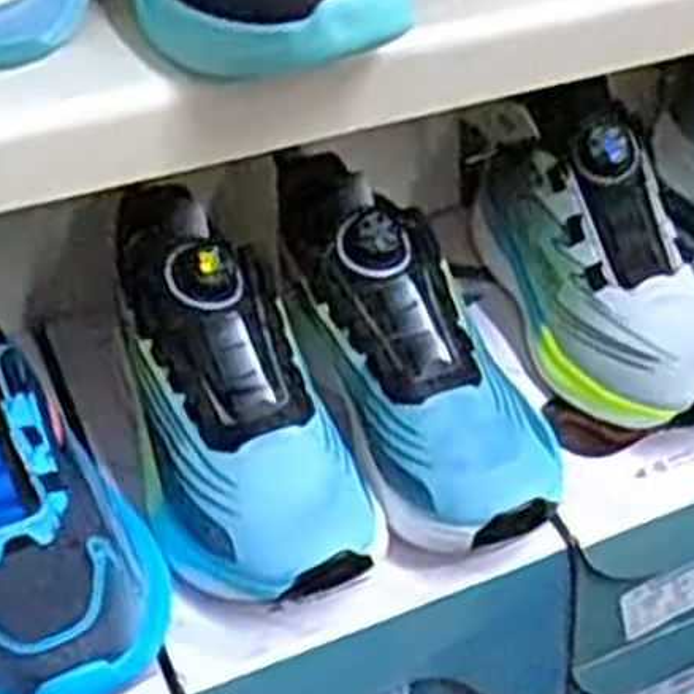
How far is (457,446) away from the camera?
0.614 metres

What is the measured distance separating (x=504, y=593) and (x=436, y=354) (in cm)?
20.9

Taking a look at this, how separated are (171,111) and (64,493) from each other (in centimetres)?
19.0

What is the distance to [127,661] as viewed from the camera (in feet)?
1.878

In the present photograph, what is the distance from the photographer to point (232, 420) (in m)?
0.635

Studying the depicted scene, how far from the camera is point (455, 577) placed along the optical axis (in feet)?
2.068

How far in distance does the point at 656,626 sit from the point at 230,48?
0.412m

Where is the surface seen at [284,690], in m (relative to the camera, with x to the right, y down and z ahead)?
(-0.039, 0.214, 0.787)

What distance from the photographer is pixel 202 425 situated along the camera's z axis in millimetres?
640

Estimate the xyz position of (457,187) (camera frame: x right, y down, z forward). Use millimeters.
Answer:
(76, -108, 866)

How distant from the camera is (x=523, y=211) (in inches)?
29.59

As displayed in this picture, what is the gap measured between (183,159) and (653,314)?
27.3 cm

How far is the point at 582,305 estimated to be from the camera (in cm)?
71.0

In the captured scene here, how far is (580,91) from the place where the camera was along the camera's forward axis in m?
0.714

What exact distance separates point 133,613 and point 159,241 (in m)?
0.188

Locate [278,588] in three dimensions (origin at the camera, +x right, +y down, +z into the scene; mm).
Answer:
(-32, 113, 592)

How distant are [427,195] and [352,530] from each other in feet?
1.075

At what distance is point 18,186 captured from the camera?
0.541 meters
